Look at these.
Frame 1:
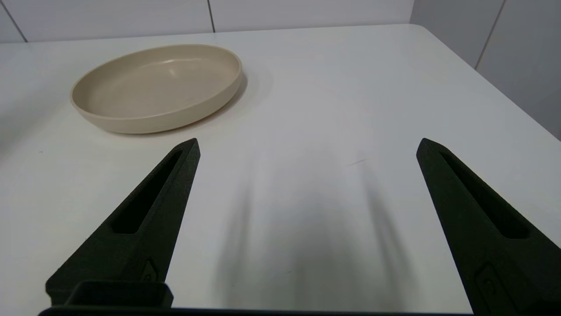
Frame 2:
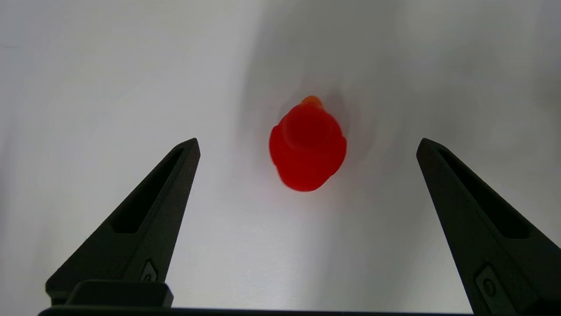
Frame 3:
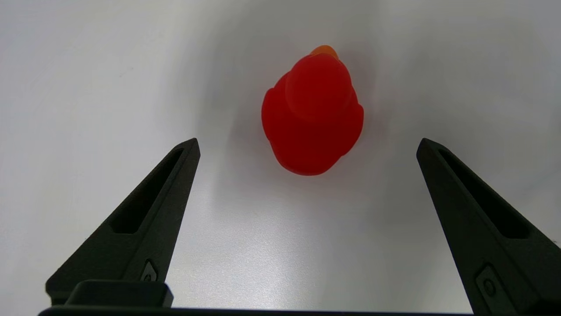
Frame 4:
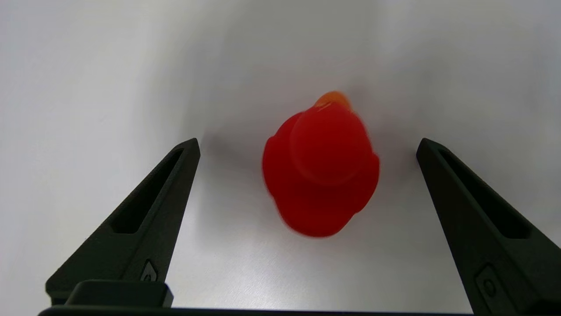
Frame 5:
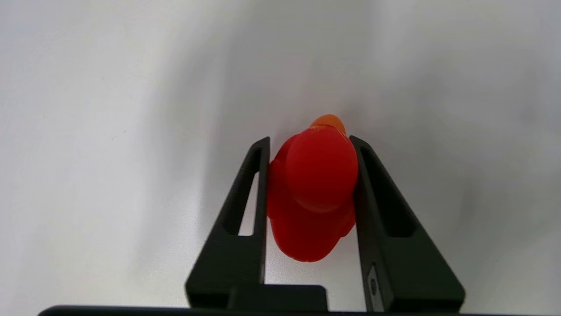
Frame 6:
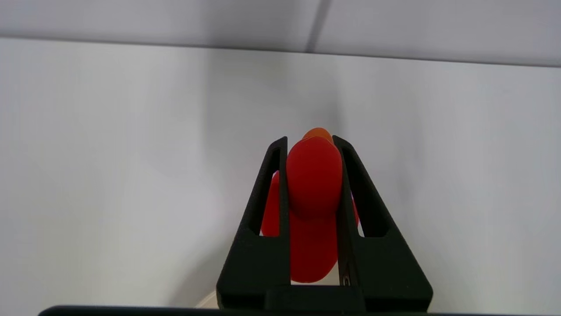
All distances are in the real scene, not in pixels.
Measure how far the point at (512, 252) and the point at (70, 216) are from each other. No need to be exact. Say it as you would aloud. Fourteen inches
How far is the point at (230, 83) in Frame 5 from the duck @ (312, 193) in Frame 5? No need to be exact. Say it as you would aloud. Three inches
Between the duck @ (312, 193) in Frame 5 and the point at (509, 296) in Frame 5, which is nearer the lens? The duck @ (312, 193) in Frame 5
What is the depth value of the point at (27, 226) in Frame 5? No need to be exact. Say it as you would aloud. Six inches
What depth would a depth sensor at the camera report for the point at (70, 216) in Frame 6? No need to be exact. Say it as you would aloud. Eight inches
